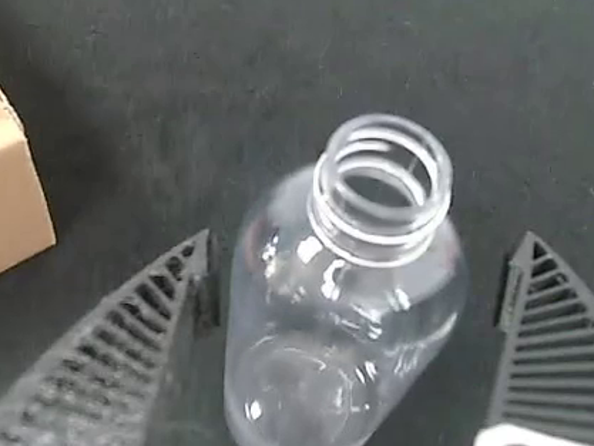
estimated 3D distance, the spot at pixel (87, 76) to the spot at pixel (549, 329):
185 mm
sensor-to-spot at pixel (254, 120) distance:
229 mm
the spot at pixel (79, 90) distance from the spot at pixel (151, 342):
150 mm
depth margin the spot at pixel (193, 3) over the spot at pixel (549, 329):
153 mm
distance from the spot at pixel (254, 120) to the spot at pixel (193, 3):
66 mm
